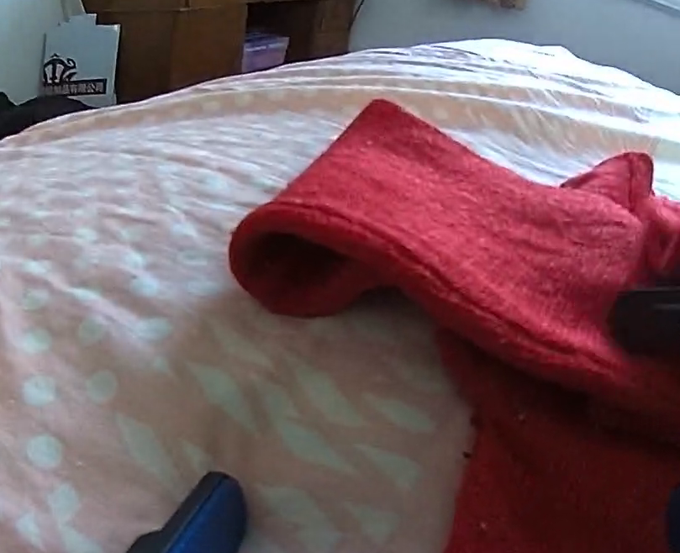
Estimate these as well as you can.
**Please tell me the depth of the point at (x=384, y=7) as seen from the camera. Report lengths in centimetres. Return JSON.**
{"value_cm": 220.1}

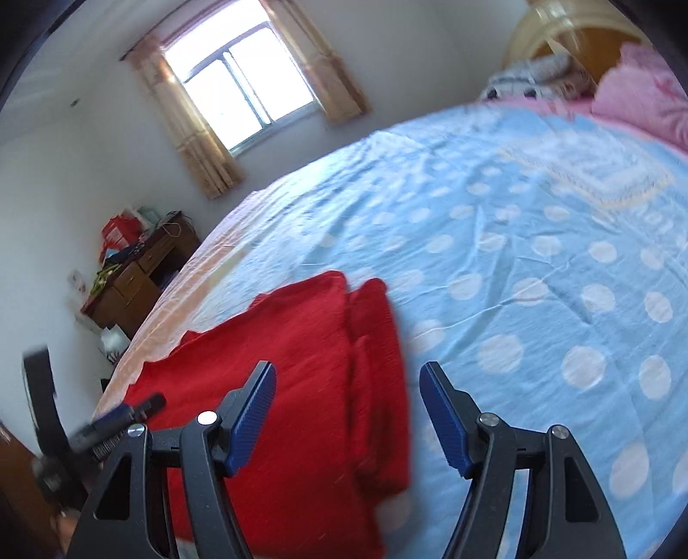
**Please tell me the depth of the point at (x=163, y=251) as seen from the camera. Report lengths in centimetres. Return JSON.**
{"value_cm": 175.3}

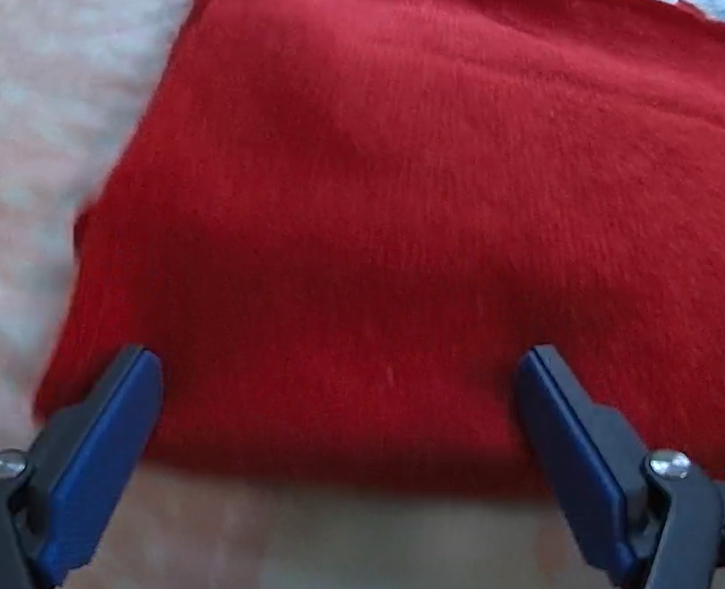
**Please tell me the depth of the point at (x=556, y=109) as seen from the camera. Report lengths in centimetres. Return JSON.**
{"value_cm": 17.6}

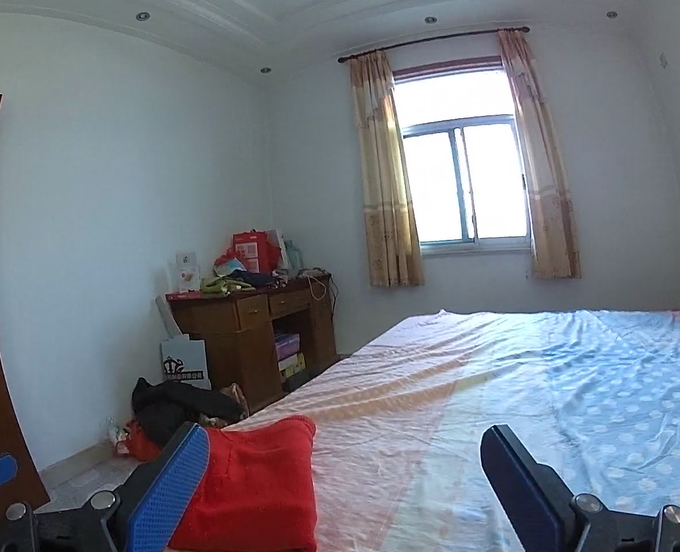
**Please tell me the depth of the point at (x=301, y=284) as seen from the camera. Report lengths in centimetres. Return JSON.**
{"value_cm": 251.3}

